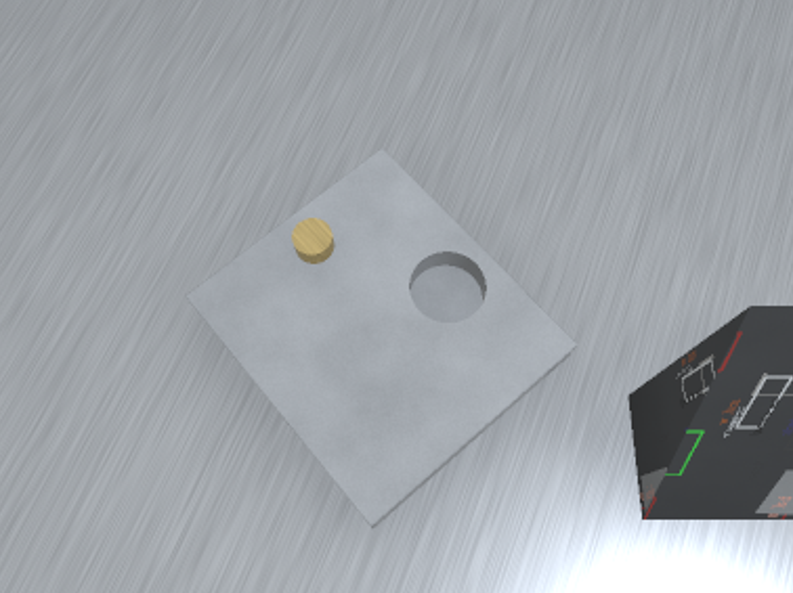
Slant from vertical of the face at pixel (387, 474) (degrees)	90 degrees
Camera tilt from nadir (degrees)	21 degrees
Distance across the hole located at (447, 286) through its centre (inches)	1 inch
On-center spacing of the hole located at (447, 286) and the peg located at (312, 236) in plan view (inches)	2 inches
